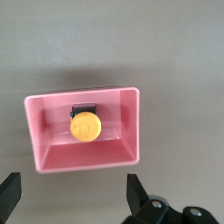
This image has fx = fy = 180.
Does the ray from the fingers go within 3 centimetres of the pink-red box near 128,126? Answer yes or no.
Answer: no
Figure out if the end effector must move up or down in its own image frame to point at the yellow button near 85,127.
Answer: up
Estimate the left/right move needed to align the gripper with the yellow button near 85,127.
Answer: right by 0.9 centimetres
Tell me how much farther the gripper must advance to line up with the yellow button near 85,127.
Answer: 6.6 centimetres
Question for the scene: gripper goes 5 centimetres ahead in its facing direction — is the pink-red box near 128,126 still beyond it? Answer yes or no.
Answer: yes
